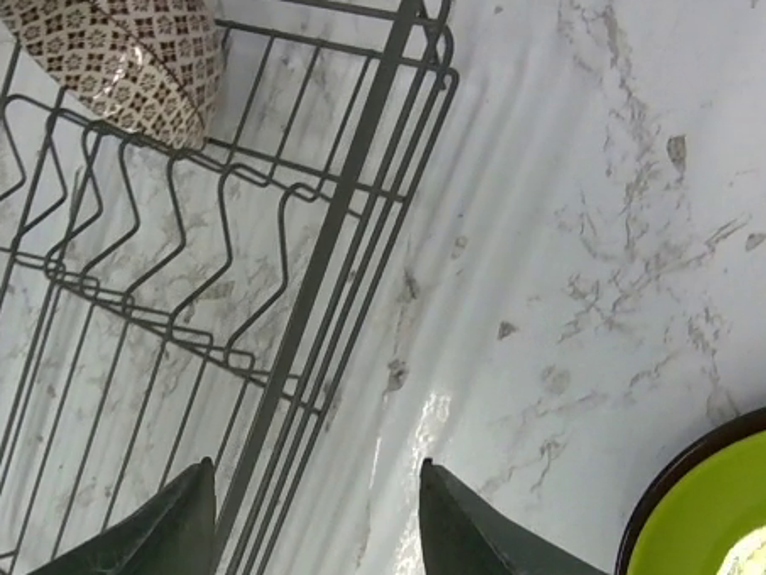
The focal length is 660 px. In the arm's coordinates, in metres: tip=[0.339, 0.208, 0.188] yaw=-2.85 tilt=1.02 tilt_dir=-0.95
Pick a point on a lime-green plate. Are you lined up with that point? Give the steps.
Lime-green plate: pixel (761, 526)
Going straight down, the gripper lands at: (497, 457)
Error right in the picture ≈ 0.100 m
Error up in the picture ≈ -0.025 m
Picture right, in the arm's axes = (cos(yaw), sin(yaw)) = (cos(-2.85), sin(-2.85)) = (-0.958, -0.287)
Picture up, in the arm's axes = (-sin(yaw), cos(yaw)) = (0.287, -0.958)
Move = error right * picture right + error up * picture up = 0.100 * (-0.958, -0.287) + (-0.025) * (0.287, -0.958) = (-0.103, -0.005) m
Goal = tip + move = (0.339, 0.208) + (-0.103, -0.005) = (0.236, 0.203) m
Length of the move = sqrt((-0.103)^2 + (-0.005)^2) = 0.103 m
Lined up (within 0.02 m)? 0.103 >= 0.02, so no
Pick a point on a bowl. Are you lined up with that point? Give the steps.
Bowl: pixel (134, 48)
Going straight down, the gripper lands at: (497, 457)
Error right in the picture ≈ -0.135 m
Error up in the picture ≈ 0.184 m
Picture right, in the arm's axes = (cos(yaw), sin(yaw)) = (cos(-2.85), sin(-2.85)) = (-0.958, -0.287)
Picture up, in the arm's axes = (-sin(yaw), cos(yaw)) = (0.287, -0.958)
Move = error right * picture right + error up * picture up = -0.135 * (-0.958, -0.287) + 0.184 * (0.287, -0.958) = (0.182, -0.138) m
Goal = tip + move = (0.339, 0.208) + (0.182, -0.138) = (0.521, 0.070) m
Length of the move = sqrt(0.182^2 + (-0.138)^2) = 0.228 m
Lined up (within 0.02 m)? 0.228 >= 0.02, so no
